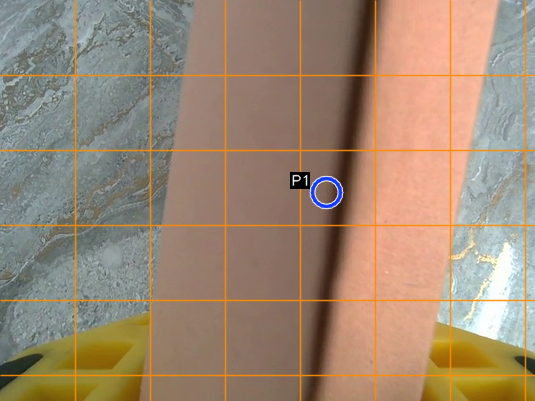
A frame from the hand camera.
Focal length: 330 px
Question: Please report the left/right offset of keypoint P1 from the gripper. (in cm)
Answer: 0.7 centimetres right or so.

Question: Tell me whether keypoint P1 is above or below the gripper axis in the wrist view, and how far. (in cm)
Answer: 5.3 centimetres up in the wrist view.

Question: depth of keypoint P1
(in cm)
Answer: It's 4.6 centimetres away.

